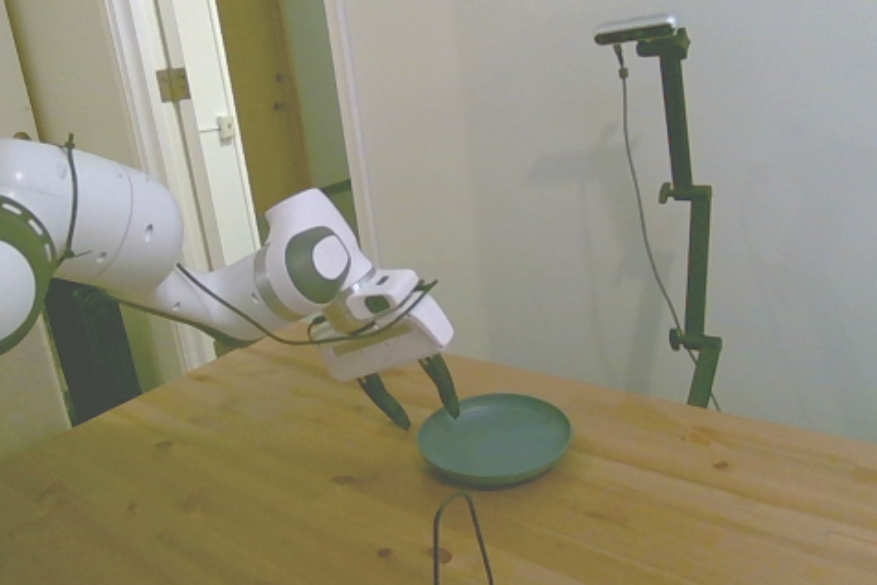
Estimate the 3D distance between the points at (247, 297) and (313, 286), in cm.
8.0
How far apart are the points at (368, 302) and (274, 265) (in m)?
0.136
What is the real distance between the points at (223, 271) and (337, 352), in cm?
20.4
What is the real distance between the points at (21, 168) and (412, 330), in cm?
48.2
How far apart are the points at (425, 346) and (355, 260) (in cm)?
13.6
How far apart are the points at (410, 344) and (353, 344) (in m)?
0.089
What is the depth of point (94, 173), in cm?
57.8
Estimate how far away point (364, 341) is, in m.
0.929
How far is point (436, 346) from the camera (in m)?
0.873
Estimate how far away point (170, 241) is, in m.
0.632
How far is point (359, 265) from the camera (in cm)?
89.2
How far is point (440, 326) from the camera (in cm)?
87.5
